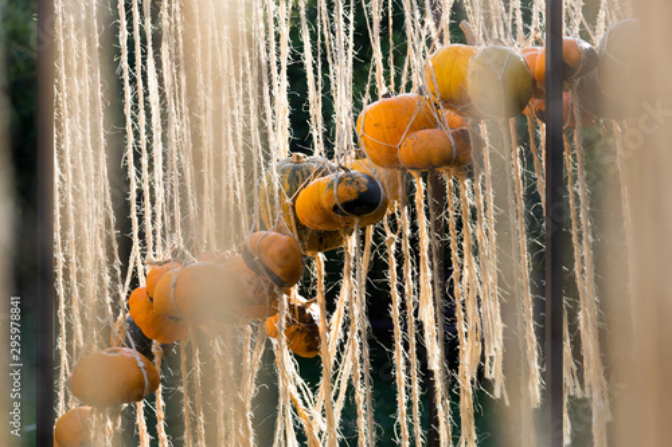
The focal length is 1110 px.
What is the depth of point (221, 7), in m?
1.819
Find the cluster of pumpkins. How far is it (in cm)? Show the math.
Position in the image: (328, 210)
Endpoints: (54, 431), (631, 20)
Size in the image = √((631 - 54)² + (431 - 20)²) = 708 px
Physical size ≈ 117.8 cm
Distance from the camera = focal length · physical size / size in the image = 1110 · 117.8 / 708 = 184.7 cm
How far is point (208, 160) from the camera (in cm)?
181.8
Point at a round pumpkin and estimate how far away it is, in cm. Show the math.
Position in the image: (286, 200)
Endpoints: (285, 159), (313, 254)
Size in the image = √((313 - 285)² + (254 - 159)²) = 99 px
Physical size ≈ 18.0 cm
Distance from the camera = focal length · physical size / size in the image = 1110 · 18.0 / 99 = 201.8 cm
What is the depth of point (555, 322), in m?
1.614
